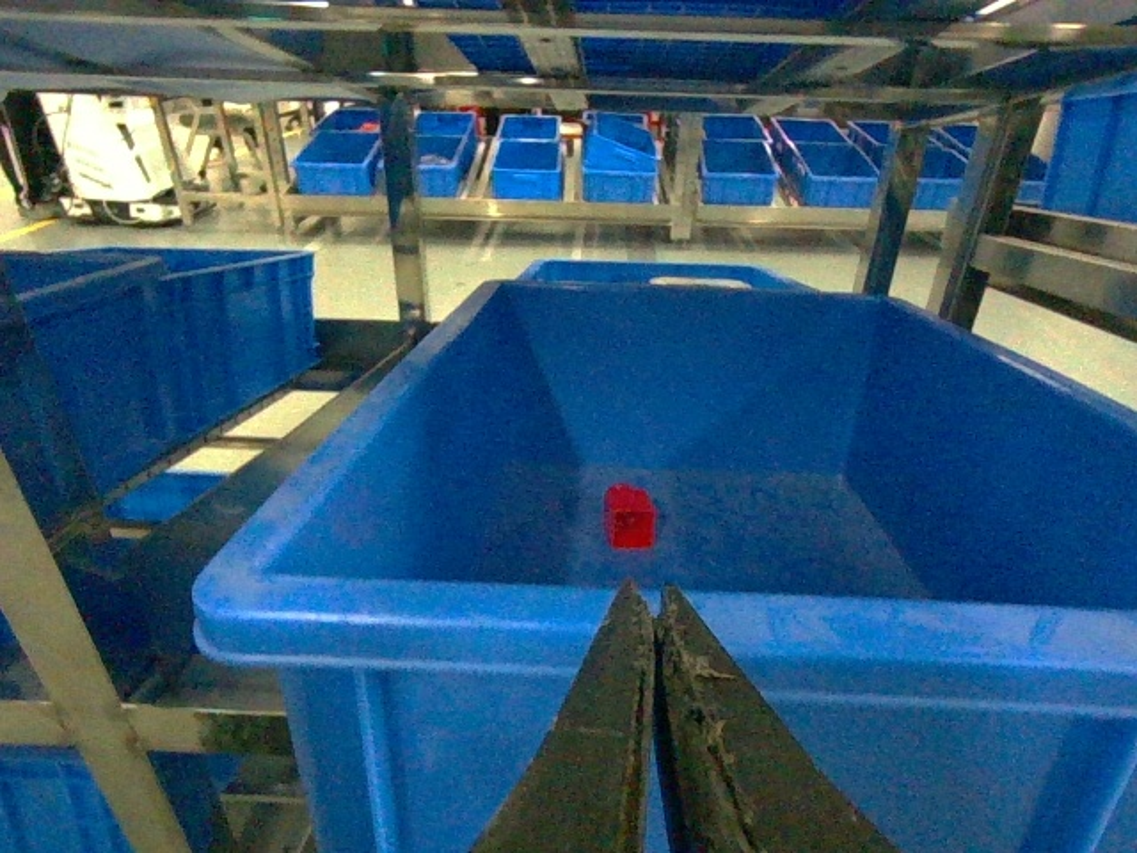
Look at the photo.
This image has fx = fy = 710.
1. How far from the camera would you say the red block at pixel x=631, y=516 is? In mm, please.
532 mm
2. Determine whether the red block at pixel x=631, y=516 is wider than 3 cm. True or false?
true
